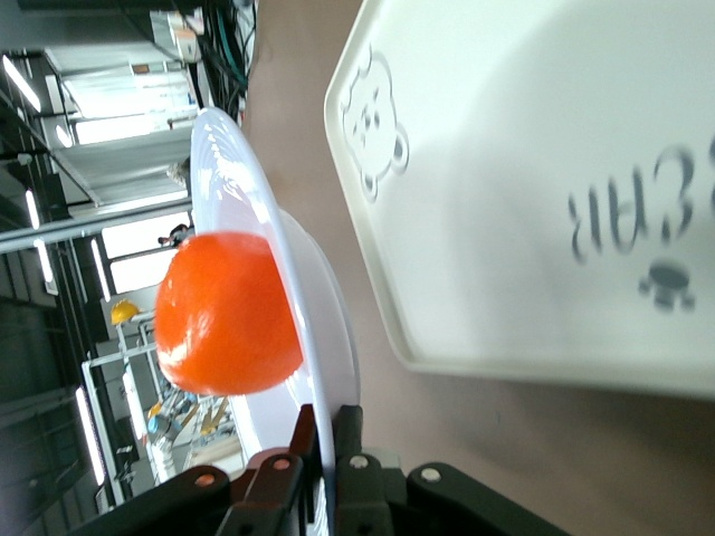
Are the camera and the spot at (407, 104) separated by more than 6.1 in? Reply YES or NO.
YES
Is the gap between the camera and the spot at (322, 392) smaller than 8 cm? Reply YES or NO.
NO
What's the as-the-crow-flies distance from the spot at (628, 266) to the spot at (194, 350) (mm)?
182 mm or so.
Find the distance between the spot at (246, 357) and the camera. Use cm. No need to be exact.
I'd say 18 cm.
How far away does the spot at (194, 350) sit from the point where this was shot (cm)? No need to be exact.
I'd say 18 cm.
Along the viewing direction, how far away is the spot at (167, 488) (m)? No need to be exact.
It's 0.11 m away.
